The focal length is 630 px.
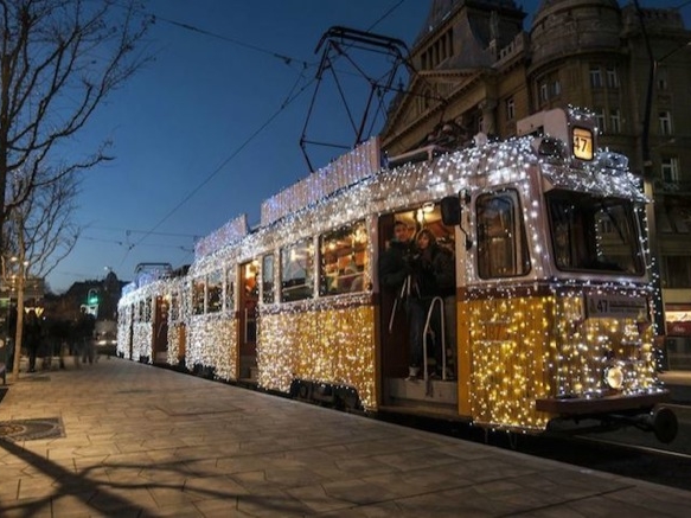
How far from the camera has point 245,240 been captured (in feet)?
40.5

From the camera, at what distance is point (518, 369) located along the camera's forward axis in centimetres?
582

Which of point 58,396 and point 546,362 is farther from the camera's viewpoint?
point 58,396

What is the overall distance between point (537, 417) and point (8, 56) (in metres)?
7.18

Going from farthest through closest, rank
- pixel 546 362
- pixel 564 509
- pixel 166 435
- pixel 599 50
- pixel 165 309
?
pixel 599 50 → pixel 165 309 → pixel 166 435 → pixel 546 362 → pixel 564 509

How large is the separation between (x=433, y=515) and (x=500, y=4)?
44168 mm

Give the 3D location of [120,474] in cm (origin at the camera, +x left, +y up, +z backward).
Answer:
(179, -171, -500)

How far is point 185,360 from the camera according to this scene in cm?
1671

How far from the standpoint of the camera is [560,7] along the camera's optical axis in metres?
34.6

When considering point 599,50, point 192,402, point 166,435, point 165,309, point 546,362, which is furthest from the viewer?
point 599,50

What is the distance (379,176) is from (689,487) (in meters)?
4.60

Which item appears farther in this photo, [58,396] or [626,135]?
[626,135]

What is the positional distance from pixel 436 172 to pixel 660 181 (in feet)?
106

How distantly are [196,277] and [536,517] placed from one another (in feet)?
43.3

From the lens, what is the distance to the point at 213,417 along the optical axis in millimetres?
7910

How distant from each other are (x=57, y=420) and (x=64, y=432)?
1.03m

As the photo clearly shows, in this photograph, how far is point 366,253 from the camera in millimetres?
7836

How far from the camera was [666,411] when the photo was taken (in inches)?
230

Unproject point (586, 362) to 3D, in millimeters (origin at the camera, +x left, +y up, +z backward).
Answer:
(-2183, -936, -5769)

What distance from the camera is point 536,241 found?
5.92 meters

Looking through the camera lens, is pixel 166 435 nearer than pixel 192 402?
Yes

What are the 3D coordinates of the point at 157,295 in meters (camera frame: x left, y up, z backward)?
(6.28, -1.22, -21.00)

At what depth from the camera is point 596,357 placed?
5841mm
